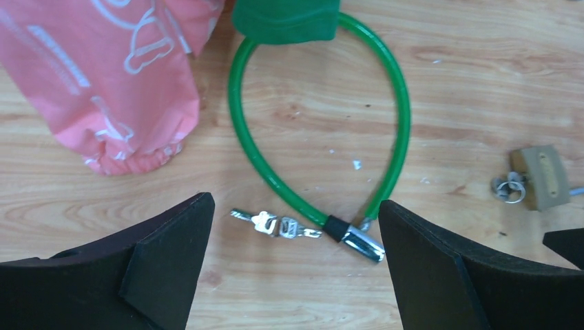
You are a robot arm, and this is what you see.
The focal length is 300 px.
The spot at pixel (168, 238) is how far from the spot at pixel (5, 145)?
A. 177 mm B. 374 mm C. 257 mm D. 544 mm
C
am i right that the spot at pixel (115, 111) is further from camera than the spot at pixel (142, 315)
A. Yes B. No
A
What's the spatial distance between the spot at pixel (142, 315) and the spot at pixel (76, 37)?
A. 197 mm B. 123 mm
B
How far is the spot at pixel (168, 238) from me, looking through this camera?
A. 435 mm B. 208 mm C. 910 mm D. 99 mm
D
